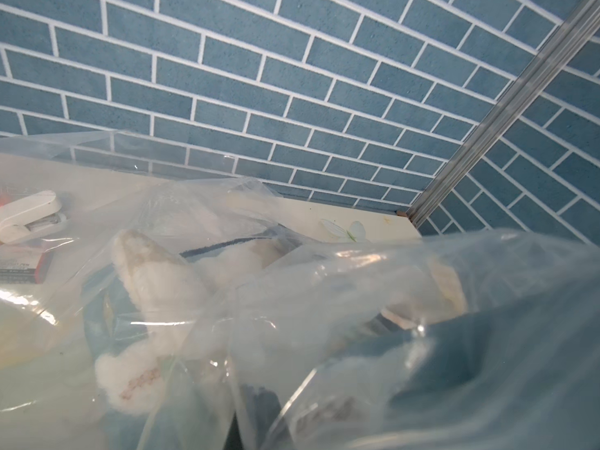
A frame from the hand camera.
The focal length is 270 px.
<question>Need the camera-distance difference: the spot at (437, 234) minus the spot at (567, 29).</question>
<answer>17.1 centimeters</answer>
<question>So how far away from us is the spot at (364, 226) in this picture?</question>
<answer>60.3 centimeters</answer>
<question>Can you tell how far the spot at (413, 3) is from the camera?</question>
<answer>43.7 centimeters</answer>
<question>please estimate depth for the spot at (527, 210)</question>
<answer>55.9 centimeters</answer>
